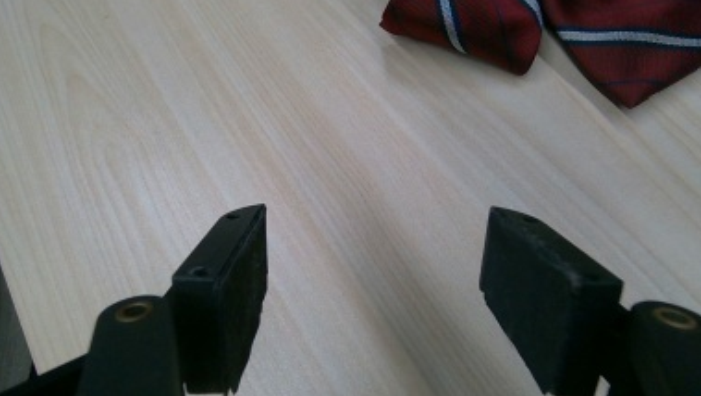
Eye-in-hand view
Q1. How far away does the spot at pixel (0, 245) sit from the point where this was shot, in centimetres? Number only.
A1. 18.3

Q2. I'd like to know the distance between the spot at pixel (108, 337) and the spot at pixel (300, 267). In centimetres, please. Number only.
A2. 10.3

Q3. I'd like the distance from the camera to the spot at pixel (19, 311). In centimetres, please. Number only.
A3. 17.2

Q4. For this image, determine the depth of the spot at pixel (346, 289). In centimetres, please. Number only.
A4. 15.8

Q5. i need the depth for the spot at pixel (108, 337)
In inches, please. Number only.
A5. 2.4

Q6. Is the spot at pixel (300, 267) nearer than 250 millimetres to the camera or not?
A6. Yep.

